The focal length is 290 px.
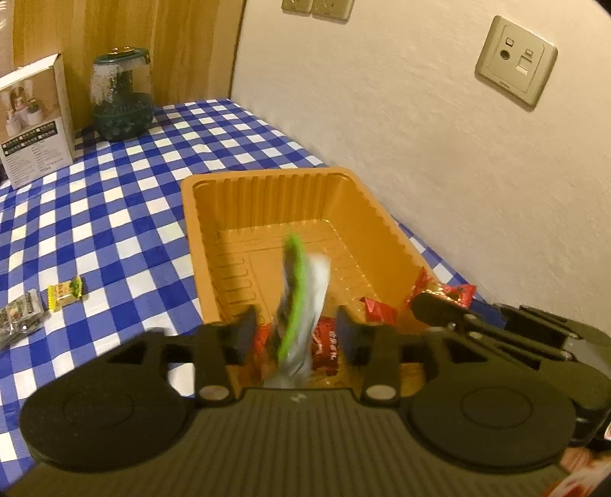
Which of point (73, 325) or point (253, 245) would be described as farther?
point (253, 245)

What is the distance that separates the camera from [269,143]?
503mm

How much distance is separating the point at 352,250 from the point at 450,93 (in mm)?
239

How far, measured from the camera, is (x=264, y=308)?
0.271 m

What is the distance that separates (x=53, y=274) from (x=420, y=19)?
0.544 m

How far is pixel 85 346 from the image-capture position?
0.643 feet

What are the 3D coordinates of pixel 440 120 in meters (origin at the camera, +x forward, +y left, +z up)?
(0.308, -0.184, 0.154)

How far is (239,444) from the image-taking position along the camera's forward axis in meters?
0.044

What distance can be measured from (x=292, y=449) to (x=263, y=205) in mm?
305

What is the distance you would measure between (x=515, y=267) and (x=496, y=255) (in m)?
0.032

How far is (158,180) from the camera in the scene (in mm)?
373

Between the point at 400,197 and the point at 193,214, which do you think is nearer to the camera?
the point at 193,214

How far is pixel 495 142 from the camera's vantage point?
262 millimetres

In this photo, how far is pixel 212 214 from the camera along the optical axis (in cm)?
31.1

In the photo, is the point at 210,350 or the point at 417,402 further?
the point at 210,350

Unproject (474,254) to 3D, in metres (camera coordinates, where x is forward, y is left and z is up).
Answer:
(0.333, -0.241, -0.017)

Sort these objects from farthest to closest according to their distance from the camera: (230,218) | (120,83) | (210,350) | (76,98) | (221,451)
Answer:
1. (76,98)
2. (120,83)
3. (230,218)
4. (210,350)
5. (221,451)

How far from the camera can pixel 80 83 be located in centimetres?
36.9

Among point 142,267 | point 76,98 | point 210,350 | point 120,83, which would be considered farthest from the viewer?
point 76,98

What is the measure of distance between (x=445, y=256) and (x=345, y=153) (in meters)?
0.228

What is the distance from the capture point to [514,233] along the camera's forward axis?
279 millimetres

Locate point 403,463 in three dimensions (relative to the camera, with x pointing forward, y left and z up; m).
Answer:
(0.038, -0.019, -0.041)

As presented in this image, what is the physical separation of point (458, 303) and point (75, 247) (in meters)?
0.382
